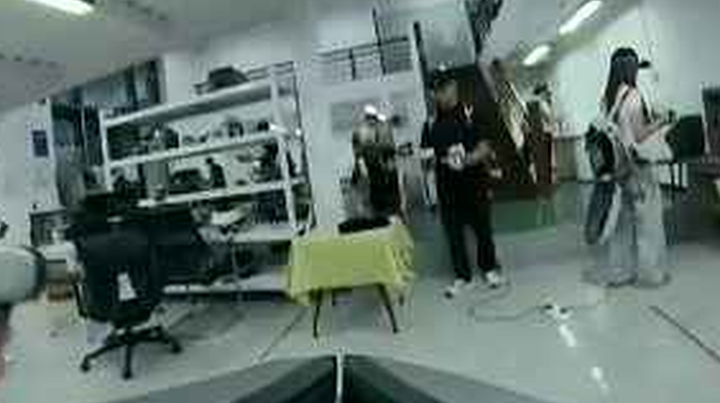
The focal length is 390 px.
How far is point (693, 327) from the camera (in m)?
1.664
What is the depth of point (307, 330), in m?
2.732
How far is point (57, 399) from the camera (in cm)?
187.6
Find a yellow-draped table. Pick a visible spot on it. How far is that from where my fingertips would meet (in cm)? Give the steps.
Where the fingertips would meet: pixel (323, 358), depth ≈ 10.7 cm
Yellow-draped table: pixel (353, 256), depth ≈ 246.1 cm
Ahead = object depth - fingertip depth = 246.1 - 10.7 = 235.4 cm
Right of the fingertips ≈ 4.7 cm
Down from the fingertips ≈ 46.2 cm
Straight-line distance = √(ahead² + right² + down²) = √(235.4² + 4.7² + 46.2²) = 239.9 cm
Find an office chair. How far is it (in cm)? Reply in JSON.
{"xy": [126, 289], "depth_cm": 229.8}
